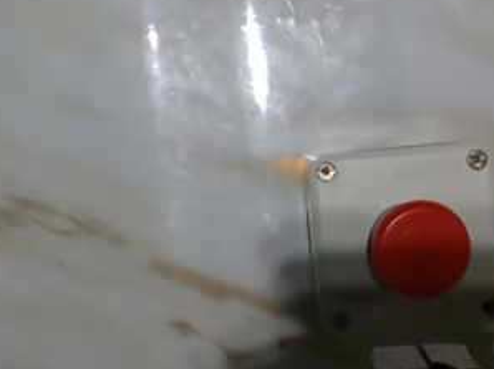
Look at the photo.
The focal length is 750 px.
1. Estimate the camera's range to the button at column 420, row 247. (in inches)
10.4 inches
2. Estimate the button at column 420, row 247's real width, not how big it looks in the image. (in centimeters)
3.6 centimeters
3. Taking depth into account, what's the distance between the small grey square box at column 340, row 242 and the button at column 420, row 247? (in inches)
1.4 inches
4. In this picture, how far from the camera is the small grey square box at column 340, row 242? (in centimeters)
29.0 centimeters
